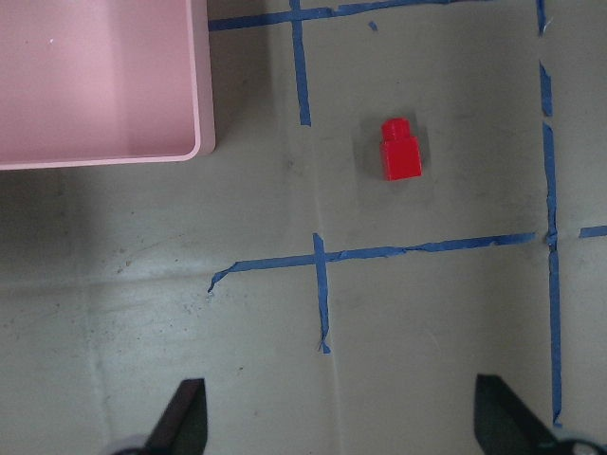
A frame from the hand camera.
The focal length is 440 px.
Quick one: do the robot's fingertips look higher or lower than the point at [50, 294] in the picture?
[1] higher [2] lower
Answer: 2
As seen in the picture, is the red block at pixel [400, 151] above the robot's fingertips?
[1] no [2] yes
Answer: 2
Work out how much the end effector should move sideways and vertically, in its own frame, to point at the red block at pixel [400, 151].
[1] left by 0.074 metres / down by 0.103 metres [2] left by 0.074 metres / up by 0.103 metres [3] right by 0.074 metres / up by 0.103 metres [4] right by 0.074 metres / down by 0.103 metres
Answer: 3
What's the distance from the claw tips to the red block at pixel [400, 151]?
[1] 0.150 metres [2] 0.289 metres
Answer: 2
